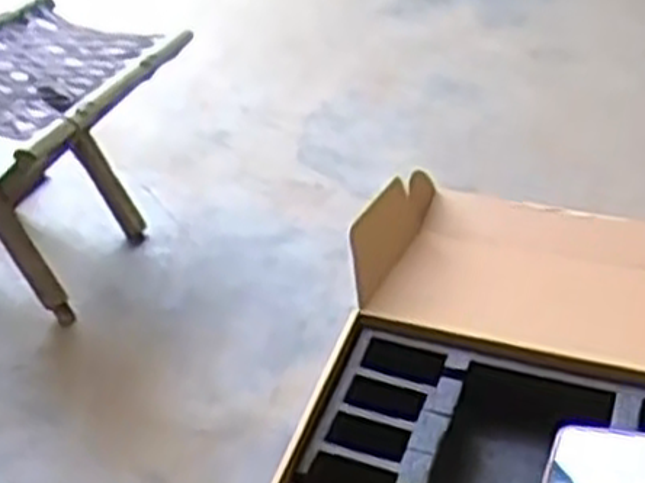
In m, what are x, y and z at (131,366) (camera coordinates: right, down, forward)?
(-0.215, 0.141, 1.181)

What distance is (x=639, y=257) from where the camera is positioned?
1284mm

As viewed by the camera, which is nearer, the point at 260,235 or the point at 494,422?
the point at 494,422

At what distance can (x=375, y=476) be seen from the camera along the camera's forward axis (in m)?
0.958

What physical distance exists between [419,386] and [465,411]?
51mm

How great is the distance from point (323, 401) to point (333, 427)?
1.40 inches

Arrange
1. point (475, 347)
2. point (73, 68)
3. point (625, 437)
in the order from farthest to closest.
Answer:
1. point (73, 68)
2. point (475, 347)
3. point (625, 437)

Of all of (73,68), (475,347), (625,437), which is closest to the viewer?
(625,437)

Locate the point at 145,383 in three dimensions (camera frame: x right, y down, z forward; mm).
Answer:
(-195, 157, 1159)

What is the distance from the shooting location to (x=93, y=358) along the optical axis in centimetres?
118.7

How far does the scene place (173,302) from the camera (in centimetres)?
129.7

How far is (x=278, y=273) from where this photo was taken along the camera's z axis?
4.271ft

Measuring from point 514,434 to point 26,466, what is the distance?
49.0 centimetres

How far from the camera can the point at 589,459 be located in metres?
0.996

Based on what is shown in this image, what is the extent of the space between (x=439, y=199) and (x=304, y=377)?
0.349 m

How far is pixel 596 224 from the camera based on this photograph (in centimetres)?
132.3

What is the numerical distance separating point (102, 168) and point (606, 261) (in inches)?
25.54

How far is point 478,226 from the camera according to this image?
4.338 ft

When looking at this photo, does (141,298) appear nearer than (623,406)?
No

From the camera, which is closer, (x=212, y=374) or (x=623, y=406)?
(x=623, y=406)

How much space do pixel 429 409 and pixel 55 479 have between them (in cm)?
37.6

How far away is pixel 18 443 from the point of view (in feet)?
3.542

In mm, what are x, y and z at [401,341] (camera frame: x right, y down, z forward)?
(82, 104, 1101)
